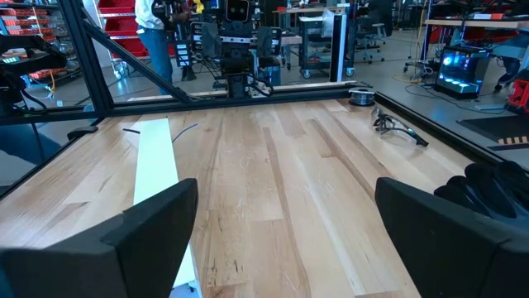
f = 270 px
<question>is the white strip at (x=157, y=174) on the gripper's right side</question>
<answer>no</answer>
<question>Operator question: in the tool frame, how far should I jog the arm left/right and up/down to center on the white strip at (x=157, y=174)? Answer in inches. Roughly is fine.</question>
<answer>6 in to the left; 4 in down</answer>
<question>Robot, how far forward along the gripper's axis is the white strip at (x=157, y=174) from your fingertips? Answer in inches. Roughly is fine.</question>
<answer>8 in</answer>
